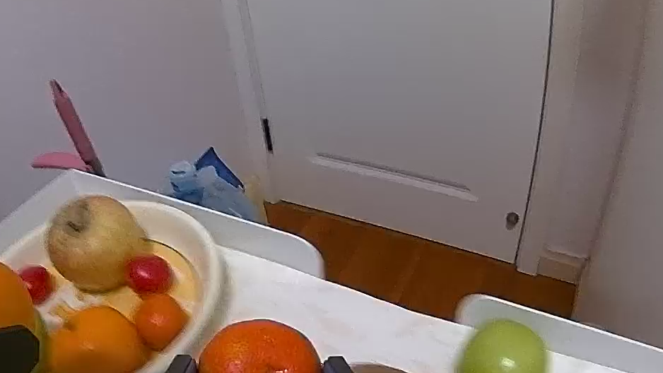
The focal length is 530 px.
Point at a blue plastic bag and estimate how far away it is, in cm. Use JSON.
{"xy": [203, 184], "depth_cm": 107.0}
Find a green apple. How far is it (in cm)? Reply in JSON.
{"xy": [502, 364], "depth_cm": 26.0}
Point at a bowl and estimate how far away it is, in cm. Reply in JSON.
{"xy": [203, 262], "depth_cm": 38.6}
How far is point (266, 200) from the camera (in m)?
1.706
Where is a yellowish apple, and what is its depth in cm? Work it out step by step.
Pixel: (94, 242)
Edges: (65, 279), (129, 208)
Apparent span = sqrt((129 - 65)**2 + (279 - 208)**2) = 96 px
Actual span ~ 7.2 cm
Depth = focal length * actual span / apparent span = 530 * 7.2 / 96 = 39.8 cm
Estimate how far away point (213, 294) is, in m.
0.350
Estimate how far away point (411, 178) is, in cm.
135.9
